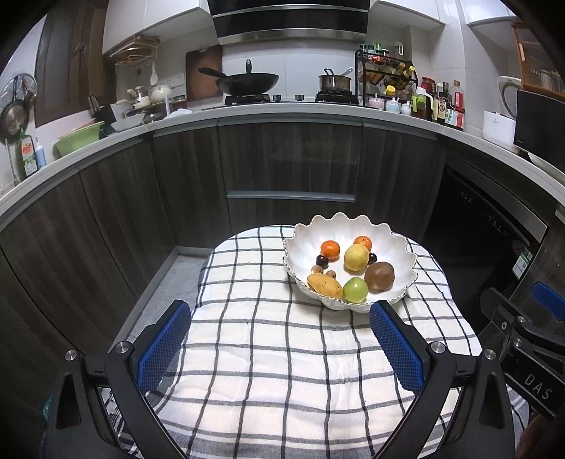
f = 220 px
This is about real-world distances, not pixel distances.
| est. distance the point at <213, 203> to the point at <285, 75> | 36.3 inches |
| distance from camera to the point at <255, 218> | 41.2 inches |
| the point at <285, 75> or the point at <202, 119> farther away | The point at <285, 75> |
| deeper of the point at <253, 239> and the point at <426, 244> | The point at <426, 244> |
| the point at <213, 203> depth value | 40.2 inches |
